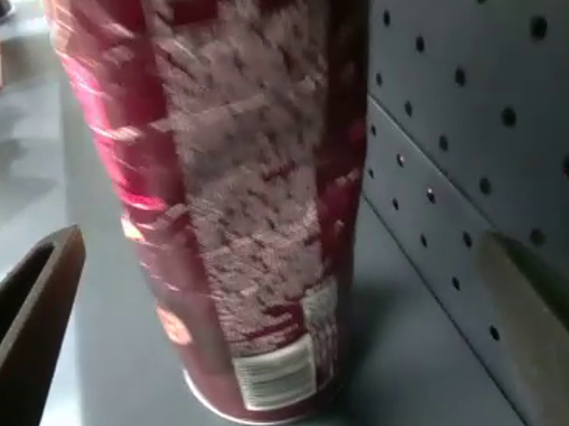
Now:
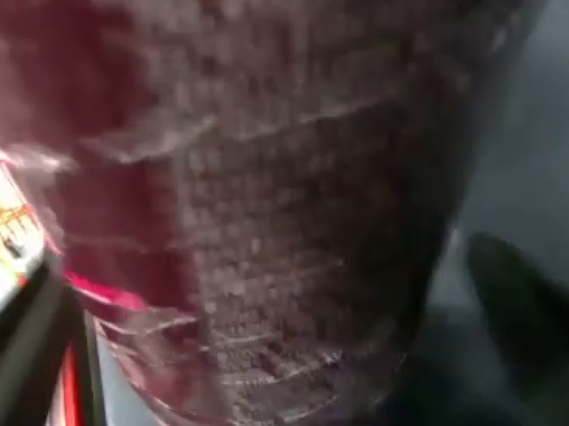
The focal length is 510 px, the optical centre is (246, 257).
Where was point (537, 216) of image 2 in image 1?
hidden
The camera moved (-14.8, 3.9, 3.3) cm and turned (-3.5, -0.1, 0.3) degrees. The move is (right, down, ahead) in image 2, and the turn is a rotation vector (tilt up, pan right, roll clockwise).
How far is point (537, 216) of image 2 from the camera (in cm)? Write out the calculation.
Match in image 1: hidden, so can't triangulate
Estimated depth ≈ 21.2 cm
